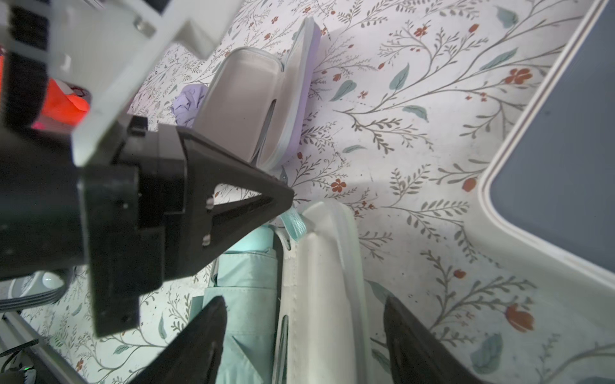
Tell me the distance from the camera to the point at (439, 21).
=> The camera is 22.8 centimetres from the point at (439, 21).
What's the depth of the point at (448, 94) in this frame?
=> Roughly 19.4 centimetres from the viewpoint.
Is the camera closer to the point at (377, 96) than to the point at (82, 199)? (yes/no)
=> No
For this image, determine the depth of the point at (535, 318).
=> Somewhere near 12.3 centimetres.
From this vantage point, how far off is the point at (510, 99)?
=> About 16.9 centimetres from the camera.
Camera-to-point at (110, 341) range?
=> About 28.1 centimetres.
